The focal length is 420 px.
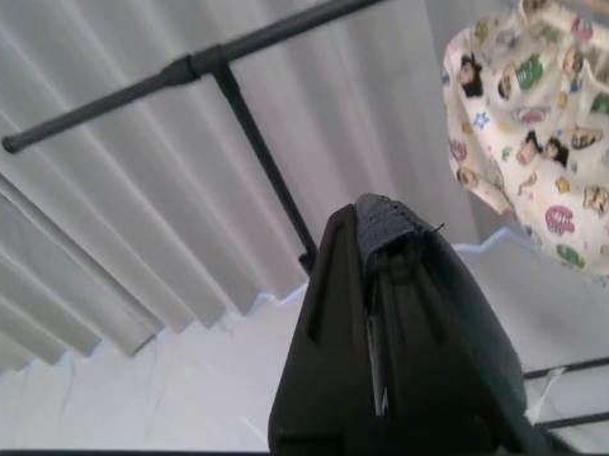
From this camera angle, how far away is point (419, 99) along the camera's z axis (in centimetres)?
119.0

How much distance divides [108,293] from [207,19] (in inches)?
44.22

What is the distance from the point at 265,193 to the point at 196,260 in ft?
1.246

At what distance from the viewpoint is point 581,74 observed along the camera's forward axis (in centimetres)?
48.7

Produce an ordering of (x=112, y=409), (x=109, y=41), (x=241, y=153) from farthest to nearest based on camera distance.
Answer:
(x=112, y=409) → (x=241, y=153) → (x=109, y=41)

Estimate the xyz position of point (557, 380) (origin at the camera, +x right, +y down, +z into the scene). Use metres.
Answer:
(0.693, 0.419, 1.073)

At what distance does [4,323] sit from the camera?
69.31 inches

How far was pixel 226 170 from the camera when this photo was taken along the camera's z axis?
52.71 inches

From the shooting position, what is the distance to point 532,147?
63.0 centimetres

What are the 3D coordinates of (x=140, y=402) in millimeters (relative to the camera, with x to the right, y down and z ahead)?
(-625, 669, 1582)

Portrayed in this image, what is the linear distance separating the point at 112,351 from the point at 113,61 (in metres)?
1.287

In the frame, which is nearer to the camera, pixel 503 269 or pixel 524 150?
pixel 524 150

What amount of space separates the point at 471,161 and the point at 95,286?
57.60 inches

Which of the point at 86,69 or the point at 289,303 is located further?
the point at 289,303

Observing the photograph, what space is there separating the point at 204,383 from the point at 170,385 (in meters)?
0.155

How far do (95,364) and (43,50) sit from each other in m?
1.317

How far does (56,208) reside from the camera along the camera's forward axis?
1377 mm

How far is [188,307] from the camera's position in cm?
165.5

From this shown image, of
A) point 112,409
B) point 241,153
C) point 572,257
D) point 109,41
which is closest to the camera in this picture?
point 572,257

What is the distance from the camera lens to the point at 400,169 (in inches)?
52.61

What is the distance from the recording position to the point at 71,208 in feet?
4.526

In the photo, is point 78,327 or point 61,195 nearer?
point 61,195

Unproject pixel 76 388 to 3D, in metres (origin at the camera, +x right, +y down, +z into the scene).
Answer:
(-0.966, 0.685, 1.772)
